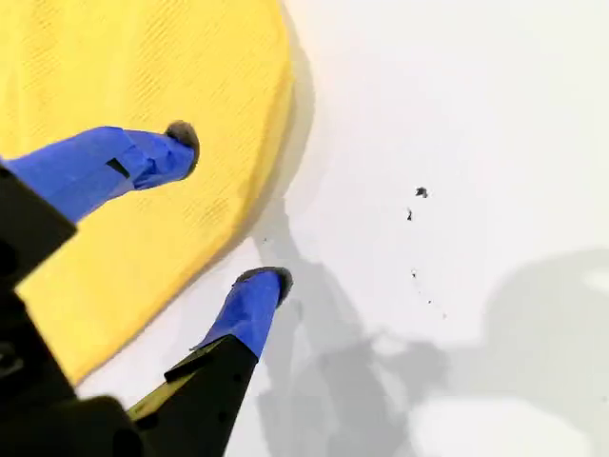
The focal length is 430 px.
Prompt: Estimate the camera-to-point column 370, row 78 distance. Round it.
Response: 13 cm

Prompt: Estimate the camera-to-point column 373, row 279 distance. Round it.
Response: 13 cm

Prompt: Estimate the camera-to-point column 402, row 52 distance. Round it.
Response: 12 cm

